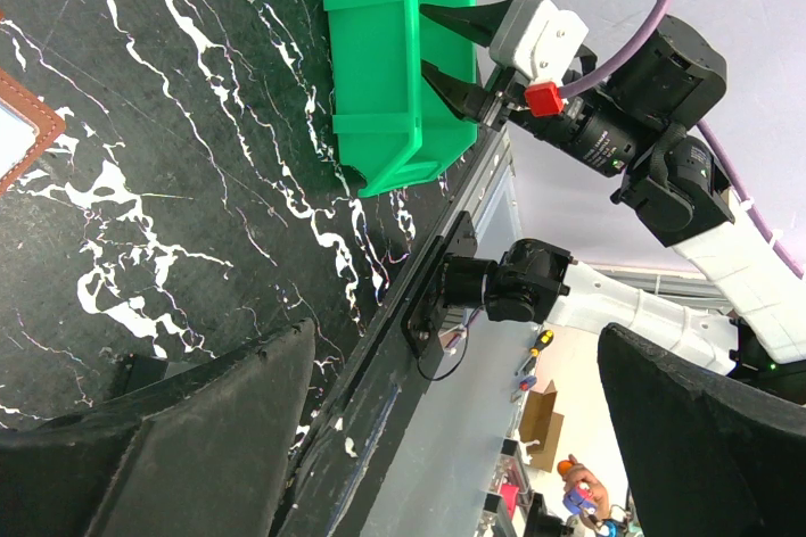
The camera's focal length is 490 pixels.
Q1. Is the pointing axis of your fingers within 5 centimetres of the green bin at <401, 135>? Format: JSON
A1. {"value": false}

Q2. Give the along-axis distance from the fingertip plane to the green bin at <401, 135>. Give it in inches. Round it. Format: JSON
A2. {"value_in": 9}

